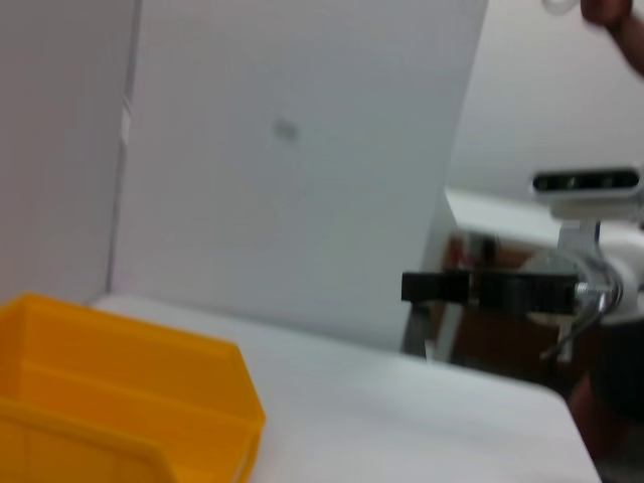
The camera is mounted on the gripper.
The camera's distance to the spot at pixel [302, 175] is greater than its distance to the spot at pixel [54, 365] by 0.243 meters.
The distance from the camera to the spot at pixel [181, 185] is 0.771 meters.
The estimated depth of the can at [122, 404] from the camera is 0.507 meters.
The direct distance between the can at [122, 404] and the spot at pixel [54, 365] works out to 0.063 meters.
